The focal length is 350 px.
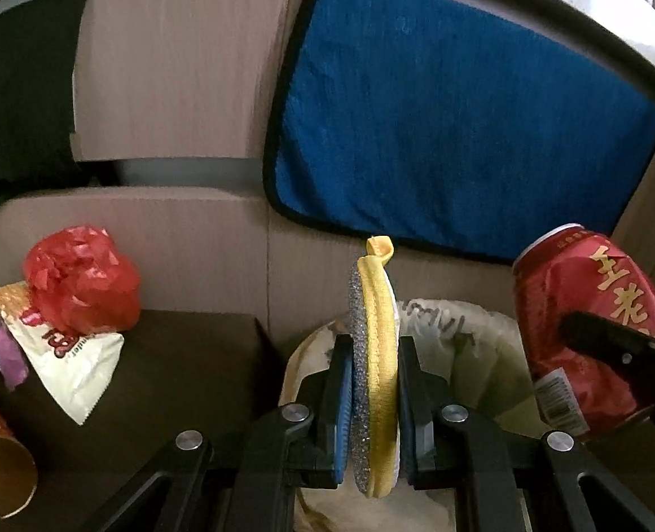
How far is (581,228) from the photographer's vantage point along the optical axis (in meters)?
0.14

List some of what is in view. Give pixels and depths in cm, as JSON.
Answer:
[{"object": "lined bin", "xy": [490, 330], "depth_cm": 28.8}, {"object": "round scrubber", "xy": [376, 318], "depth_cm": 10.4}]

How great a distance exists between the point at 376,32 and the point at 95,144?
0.20 meters

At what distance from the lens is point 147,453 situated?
0.18 m

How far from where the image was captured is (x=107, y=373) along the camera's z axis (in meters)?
0.22

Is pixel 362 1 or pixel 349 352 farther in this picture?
pixel 362 1

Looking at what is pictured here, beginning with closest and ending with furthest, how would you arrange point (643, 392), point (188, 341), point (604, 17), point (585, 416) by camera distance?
point (643, 392) → point (585, 416) → point (604, 17) → point (188, 341)

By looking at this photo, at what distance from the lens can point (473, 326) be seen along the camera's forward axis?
0.965 ft

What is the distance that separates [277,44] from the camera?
0.577 feet

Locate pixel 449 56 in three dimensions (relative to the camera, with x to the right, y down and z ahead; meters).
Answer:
(0.074, -0.133, 0.181)

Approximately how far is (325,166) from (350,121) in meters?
0.03

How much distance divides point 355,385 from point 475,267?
0.792 ft

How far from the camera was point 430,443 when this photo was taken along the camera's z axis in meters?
0.07

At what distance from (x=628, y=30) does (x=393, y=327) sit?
29.1 centimetres

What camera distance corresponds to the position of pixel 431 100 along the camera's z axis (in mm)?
199

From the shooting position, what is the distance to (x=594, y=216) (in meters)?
0.27

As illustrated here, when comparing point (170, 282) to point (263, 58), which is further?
point (170, 282)

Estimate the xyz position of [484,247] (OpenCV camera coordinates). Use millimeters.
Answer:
(136, -15, 280)
